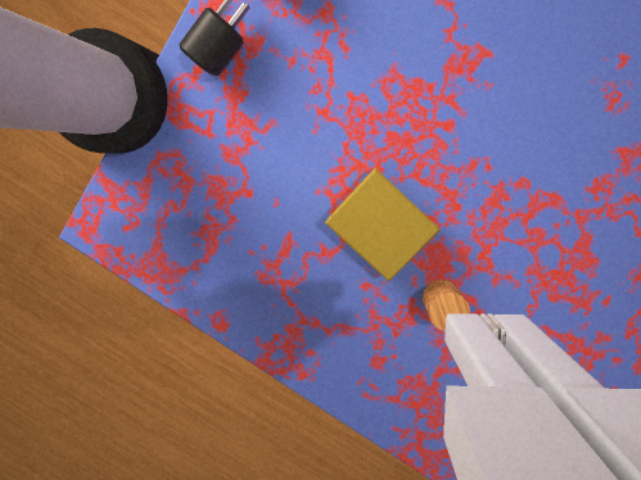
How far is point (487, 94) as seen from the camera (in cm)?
31.0

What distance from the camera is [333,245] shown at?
345mm

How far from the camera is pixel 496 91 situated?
0.309 metres

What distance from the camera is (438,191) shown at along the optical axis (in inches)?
12.92

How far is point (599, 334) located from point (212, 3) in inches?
15.79

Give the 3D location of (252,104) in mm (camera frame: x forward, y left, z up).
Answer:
(331, 52, 106)

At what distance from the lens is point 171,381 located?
1390mm

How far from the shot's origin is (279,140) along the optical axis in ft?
1.095

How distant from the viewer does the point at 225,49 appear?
30.0 cm

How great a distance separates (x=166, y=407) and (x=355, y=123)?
136.1 centimetres

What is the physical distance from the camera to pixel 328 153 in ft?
1.088

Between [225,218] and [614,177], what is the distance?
30.7 centimetres

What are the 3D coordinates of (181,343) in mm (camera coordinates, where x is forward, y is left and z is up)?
(1360, 434, -324)

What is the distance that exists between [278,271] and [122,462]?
1467 millimetres
